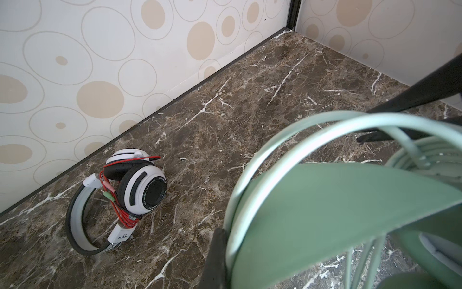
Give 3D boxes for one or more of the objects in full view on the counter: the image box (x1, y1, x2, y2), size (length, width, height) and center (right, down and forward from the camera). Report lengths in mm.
- white headphones: [66, 149, 167, 255]; [234, 159, 99]; [-253, 117, 348] mm

